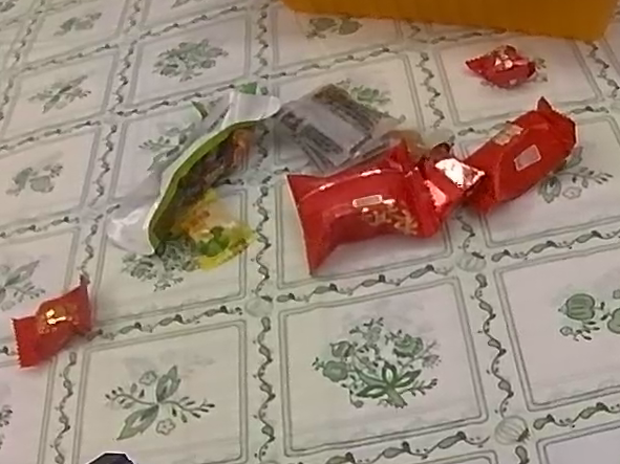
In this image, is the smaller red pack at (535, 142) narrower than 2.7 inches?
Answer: yes
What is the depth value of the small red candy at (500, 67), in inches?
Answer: Maybe 17 inches.
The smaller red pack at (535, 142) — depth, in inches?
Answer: It's 15 inches away.
